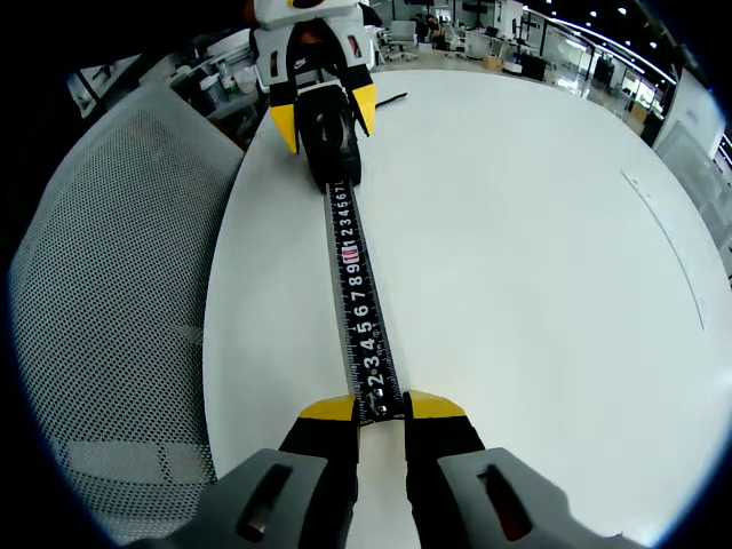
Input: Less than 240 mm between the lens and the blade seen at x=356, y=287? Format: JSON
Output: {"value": true}
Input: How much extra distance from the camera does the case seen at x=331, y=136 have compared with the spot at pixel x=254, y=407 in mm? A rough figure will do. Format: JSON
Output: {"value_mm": 33}
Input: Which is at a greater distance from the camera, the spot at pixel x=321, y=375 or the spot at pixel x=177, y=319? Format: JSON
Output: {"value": "spot at pixel x=177, y=319"}
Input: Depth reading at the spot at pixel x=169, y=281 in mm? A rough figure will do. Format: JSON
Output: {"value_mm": 162}
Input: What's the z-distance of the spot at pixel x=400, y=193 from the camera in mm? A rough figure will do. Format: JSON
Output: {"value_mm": 198}
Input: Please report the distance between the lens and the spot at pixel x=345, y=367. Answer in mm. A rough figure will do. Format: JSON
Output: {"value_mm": 137}
